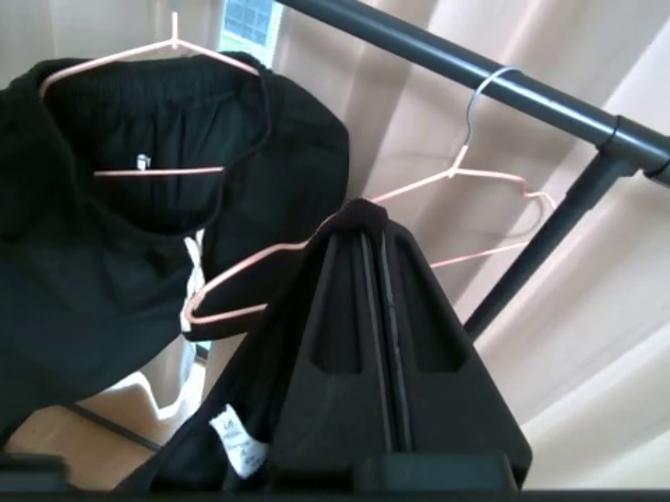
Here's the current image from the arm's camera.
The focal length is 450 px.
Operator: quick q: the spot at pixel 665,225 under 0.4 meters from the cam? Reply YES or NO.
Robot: NO
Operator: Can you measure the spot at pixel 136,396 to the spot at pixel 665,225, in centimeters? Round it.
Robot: roughly 132 centimeters
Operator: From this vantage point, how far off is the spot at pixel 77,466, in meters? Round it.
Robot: roughly 1.14 meters
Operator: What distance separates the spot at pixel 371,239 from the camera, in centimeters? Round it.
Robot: roughly 12 centimeters
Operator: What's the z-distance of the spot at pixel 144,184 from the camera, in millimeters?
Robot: roughly 494 millimeters
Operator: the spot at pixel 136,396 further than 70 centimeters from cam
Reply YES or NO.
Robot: YES
